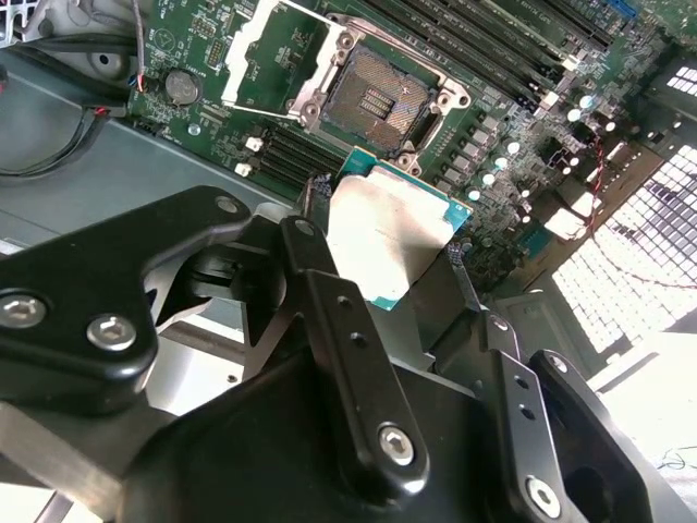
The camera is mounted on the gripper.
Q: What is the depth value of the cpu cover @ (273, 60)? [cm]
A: I'd estimate 26.3 centimeters.
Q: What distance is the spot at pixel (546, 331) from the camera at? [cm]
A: Approximately 27.0 centimeters.
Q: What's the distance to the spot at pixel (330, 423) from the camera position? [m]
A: I'd estimate 0.067 meters.
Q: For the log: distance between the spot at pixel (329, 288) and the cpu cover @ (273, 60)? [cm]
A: Roughly 22.1 centimeters.
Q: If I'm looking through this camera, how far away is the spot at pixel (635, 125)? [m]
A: I'd estimate 0.272 meters.
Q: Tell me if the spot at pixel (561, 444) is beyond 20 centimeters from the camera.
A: no
